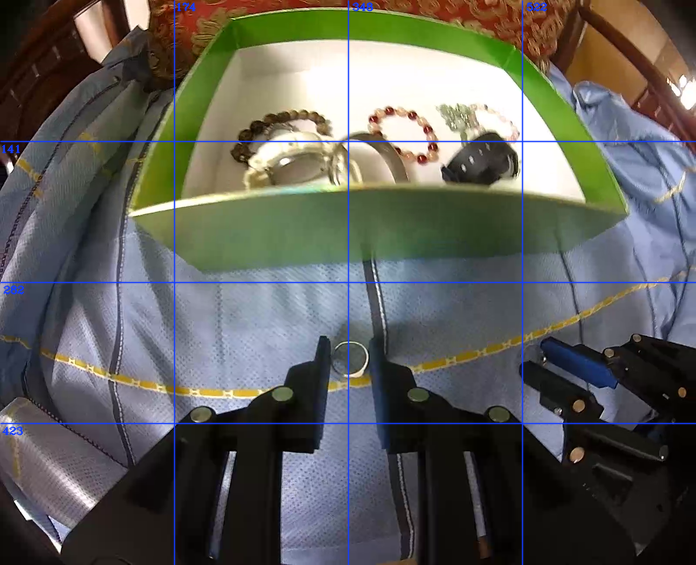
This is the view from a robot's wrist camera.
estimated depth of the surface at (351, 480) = 3.4 inches
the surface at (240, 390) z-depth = 3.8 inches
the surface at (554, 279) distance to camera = 4.7 inches
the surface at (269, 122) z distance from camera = 5.4 inches
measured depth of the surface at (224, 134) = 5.3 inches
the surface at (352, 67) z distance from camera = 6.5 inches
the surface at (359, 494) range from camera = 3.3 inches
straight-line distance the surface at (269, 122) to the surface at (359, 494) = 7.9 inches
